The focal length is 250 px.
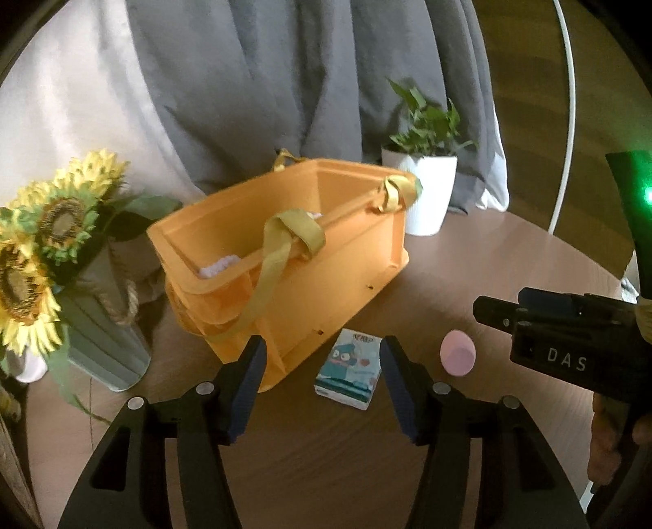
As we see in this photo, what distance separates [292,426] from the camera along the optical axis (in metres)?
0.198

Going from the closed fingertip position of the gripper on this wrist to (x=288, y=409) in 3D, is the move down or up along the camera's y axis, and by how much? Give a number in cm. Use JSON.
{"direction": "down", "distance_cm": 9.2}

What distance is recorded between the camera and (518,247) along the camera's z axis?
1.256ft

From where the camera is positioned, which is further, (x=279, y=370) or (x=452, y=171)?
(x=452, y=171)

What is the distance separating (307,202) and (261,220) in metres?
0.089

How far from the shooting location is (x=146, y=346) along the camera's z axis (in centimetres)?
25.7

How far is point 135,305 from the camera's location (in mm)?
226

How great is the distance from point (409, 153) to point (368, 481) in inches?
16.26

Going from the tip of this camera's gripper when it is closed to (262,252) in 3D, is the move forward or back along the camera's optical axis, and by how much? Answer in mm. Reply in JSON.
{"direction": "forward", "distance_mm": 32}

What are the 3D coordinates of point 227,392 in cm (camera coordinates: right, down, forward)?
(-3.3, 4.0, 7.5)

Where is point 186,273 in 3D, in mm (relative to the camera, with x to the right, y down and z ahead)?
(-94, -2, 155)

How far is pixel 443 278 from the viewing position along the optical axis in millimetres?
337

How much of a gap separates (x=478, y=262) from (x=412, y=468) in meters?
0.332

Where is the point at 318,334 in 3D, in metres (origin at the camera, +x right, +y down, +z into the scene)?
(-0.004, 0.062, 0.263)

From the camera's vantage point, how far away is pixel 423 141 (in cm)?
30.8

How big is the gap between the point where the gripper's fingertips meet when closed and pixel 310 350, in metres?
0.127

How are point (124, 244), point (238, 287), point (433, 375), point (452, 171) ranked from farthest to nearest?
1. point (452, 171)
2. point (124, 244)
3. point (433, 375)
4. point (238, 287)

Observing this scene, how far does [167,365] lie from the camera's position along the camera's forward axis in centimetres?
25.4

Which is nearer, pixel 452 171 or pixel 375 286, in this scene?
pixel 375 286

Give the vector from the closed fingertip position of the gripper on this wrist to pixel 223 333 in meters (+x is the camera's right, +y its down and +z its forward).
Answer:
(-0.072, 0.007, 0.039)

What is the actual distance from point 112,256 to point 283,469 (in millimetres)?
268

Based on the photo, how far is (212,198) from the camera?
0.284 m

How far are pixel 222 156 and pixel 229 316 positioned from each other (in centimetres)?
30.8

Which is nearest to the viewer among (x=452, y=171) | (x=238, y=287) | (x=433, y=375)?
(x=238, y=287)

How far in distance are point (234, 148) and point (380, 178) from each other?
8.71 inches

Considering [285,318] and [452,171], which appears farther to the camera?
[452,171]

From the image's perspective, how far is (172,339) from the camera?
28.7 centimetres
